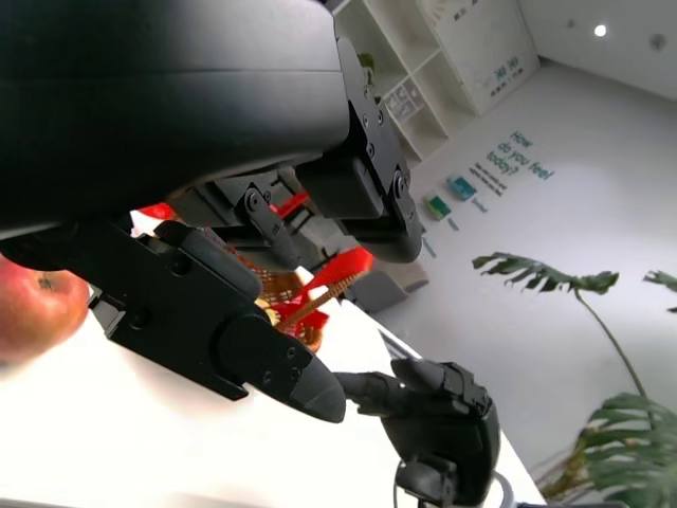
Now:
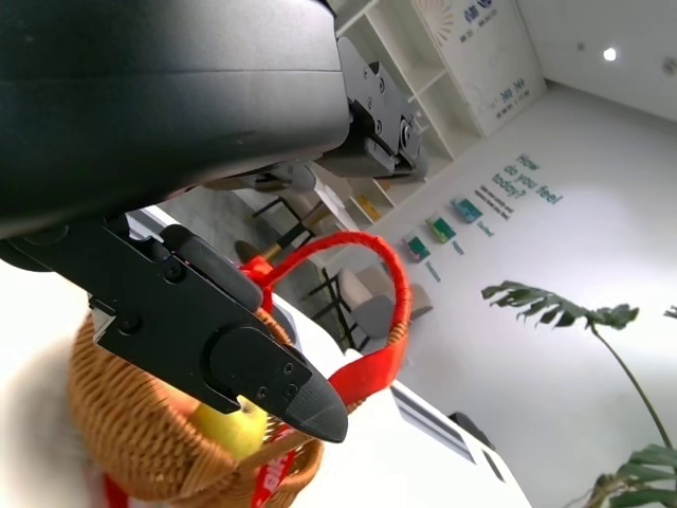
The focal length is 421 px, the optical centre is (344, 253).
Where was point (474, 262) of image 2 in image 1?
[468, 238]
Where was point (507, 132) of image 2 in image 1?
[501, 110]
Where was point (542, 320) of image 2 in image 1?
[528, 285]
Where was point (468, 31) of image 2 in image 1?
[461, 9]
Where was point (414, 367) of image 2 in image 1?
[410, 337]
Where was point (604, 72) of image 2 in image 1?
[596, 48]
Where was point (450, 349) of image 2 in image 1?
[445, 321]
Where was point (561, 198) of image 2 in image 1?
[552, 174]
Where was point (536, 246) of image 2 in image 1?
[528, 220]
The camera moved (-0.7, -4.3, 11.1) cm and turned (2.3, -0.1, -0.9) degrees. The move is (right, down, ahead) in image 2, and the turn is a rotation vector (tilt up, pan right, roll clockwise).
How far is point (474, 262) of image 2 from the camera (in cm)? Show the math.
Same point in image 1: (468, 238)
Lens distortion: small
With the camera's turn undone = (468, 238) rotated by (-2.3, 0.1, 0.9) degrees = (469, 257)
Disparity in x = 469 - 474 = -5 px, too small to triangulate
Estimated depth ~ 330.7 cm
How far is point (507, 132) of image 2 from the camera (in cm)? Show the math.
Same point in image 1: (501, 110)
Lens distortion: small
With the camera's turn undone = (501, 110) rotated by (-2.3, 0.1, 0.9) degrees = (502, 131)
Disparity in x = 502 - 507 = -5 px, too small to triangulate
Estimated depth ~ 386.6 cm
